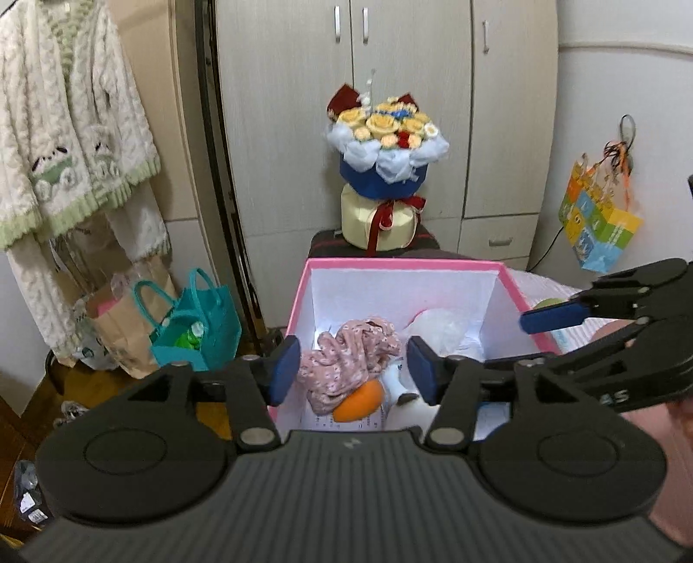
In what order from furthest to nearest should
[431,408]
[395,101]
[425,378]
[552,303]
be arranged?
1. [395,101]
2. [552,303]
3. [431,408]
4. [425,378]

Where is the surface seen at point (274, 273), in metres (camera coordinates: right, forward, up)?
(-0.248, 1.045, -0.019)

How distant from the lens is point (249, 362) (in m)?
0.10

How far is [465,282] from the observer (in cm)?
32.5

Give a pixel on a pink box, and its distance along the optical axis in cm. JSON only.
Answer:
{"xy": [403, 264], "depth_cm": 32.0}

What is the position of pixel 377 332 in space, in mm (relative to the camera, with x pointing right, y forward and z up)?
(24, 275, -56)

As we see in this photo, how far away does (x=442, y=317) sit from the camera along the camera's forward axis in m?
0.33

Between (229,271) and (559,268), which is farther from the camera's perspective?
(229,271)

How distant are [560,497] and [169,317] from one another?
1.03m

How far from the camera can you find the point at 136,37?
0.64 metres

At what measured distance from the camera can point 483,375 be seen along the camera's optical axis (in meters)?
0.09

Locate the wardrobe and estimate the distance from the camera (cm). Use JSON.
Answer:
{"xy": [411, 50], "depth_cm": 72.3}

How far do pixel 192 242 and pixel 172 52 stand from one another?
2.168 ft

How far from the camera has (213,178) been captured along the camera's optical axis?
0.63 meters

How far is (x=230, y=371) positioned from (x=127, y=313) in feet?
3.01

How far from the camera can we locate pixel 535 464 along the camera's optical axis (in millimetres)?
45

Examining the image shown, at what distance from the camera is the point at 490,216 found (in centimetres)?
104.1

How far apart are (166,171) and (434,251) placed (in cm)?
86.8

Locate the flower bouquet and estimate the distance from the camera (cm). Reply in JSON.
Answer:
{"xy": [386, 143], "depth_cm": 60.1}

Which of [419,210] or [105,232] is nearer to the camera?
[419,210]
